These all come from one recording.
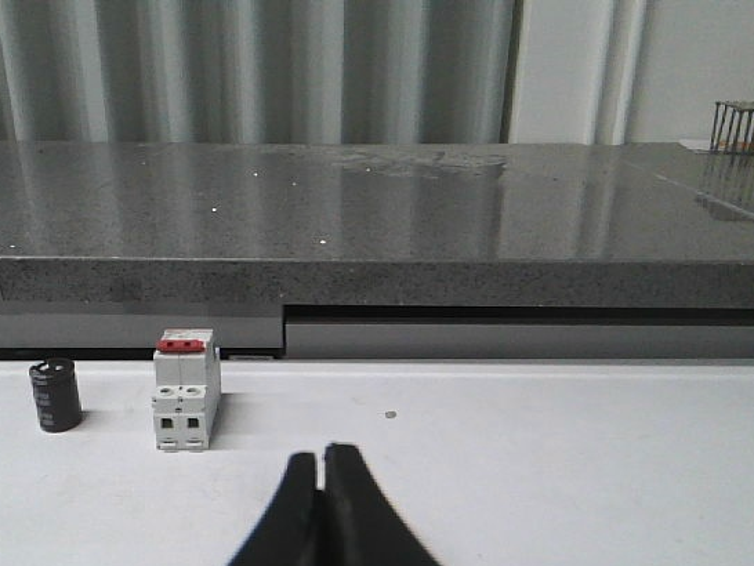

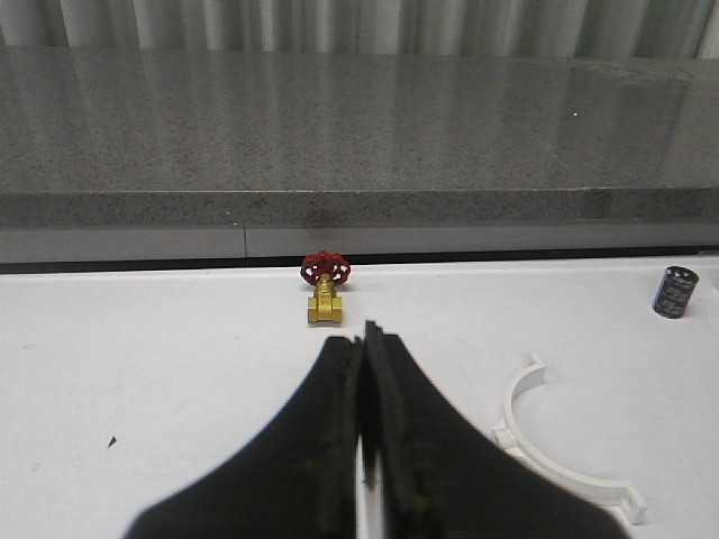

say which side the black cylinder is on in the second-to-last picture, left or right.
left

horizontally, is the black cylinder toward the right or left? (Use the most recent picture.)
right

